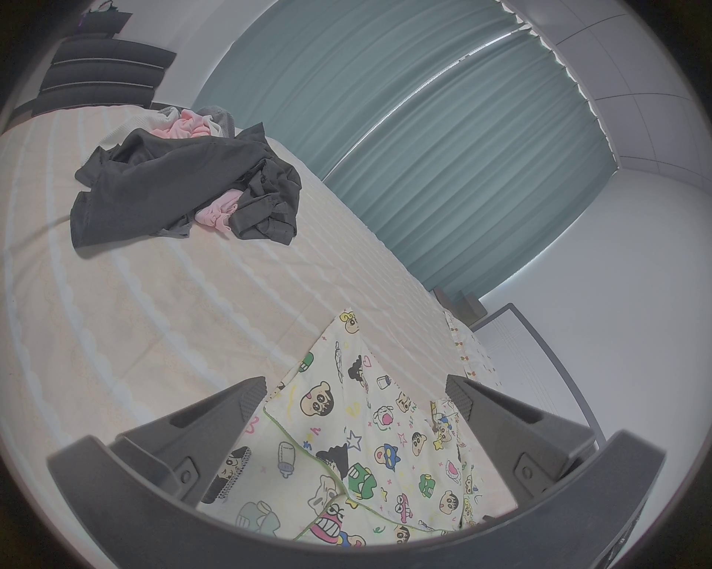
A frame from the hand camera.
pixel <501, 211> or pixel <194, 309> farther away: pixel <501, 211>
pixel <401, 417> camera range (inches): 12
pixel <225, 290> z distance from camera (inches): 9
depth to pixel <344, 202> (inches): 55
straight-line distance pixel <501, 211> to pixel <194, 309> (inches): 71
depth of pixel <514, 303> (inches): 48
